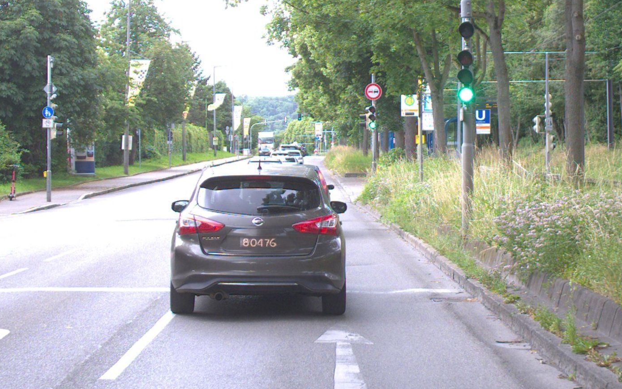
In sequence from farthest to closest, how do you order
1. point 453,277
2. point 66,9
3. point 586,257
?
point 66,9, point 453,277, point 586,257

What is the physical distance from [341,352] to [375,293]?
6003 mm

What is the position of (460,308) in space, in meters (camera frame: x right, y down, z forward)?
(1.61, 1.22, 16.54)

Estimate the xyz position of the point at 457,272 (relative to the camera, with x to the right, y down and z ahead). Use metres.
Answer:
(2.05, 1.09, 21.47)

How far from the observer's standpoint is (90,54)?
2611 inches

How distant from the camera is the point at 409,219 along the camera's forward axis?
34593 mm

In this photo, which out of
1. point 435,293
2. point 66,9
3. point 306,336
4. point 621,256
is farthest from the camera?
point 66,9

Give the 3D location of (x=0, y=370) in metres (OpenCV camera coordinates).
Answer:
(-2.30, 1.29, 11.39)

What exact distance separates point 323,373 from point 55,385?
201 centimetres

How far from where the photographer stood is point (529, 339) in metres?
13.8

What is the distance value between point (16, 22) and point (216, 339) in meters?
51.9

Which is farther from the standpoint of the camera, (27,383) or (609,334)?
(609,334)

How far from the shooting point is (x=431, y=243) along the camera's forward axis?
26894 mm

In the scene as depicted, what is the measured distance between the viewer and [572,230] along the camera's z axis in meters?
15.2

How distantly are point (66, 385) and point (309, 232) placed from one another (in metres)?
4.43

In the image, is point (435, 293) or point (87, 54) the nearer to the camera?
point (435, 293)

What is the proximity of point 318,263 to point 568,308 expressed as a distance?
2393mm

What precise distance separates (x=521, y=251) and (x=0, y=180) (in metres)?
47.5

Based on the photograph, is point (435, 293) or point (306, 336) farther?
point (435, 293)

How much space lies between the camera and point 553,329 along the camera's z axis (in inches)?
514

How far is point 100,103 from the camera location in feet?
220

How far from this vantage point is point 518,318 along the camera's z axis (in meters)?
14.7

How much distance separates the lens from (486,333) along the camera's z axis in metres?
14.2
